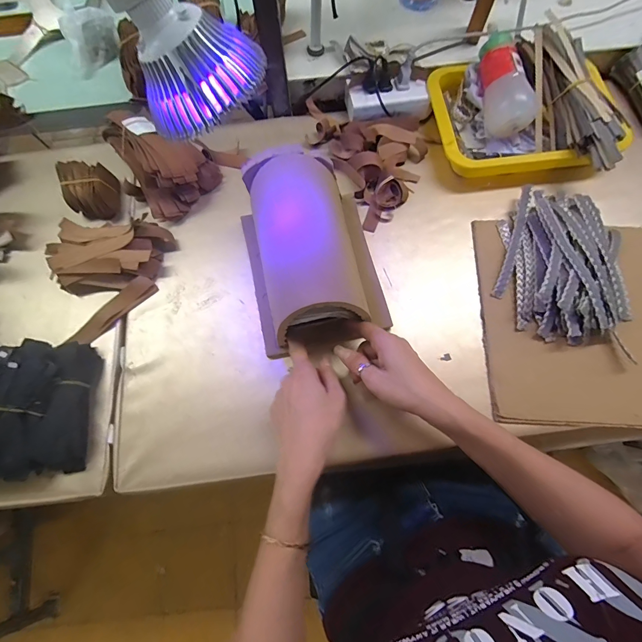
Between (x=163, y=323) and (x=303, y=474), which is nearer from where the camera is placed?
(x=303, y=474)

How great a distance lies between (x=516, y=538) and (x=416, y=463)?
0.427 ft

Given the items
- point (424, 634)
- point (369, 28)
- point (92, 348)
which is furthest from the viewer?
point (369, 28)

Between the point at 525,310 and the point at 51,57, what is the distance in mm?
833

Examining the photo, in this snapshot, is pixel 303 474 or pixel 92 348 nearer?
pixel 303 474

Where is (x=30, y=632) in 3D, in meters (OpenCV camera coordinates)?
(-0.731, 0.783, 0.865)

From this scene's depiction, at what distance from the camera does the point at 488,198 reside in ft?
1.64

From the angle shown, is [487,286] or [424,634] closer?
[424,634]

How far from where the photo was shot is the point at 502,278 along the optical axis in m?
0.44

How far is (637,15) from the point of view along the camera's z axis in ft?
1.76

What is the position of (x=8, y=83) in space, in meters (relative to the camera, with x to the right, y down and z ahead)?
(-0.506, -0.385, 0.557)

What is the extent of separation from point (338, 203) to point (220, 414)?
312 millimetres

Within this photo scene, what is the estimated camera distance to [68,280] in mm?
458

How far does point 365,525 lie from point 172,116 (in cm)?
45.9

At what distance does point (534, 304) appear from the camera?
41.8 cm

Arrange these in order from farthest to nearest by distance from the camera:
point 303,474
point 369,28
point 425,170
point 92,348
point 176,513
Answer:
point 176,513
point 369,28
point 425,170
point 92,348
point 303,474

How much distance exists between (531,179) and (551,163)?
0.06m

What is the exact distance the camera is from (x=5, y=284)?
48.0 cm

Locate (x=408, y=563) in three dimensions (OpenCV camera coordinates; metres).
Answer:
(0.094, 0.259, 0.367)

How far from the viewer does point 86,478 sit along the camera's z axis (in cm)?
39.7

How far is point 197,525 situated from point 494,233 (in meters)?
1.05

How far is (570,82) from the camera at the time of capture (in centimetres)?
46.1

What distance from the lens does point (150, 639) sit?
89.1 centimetres
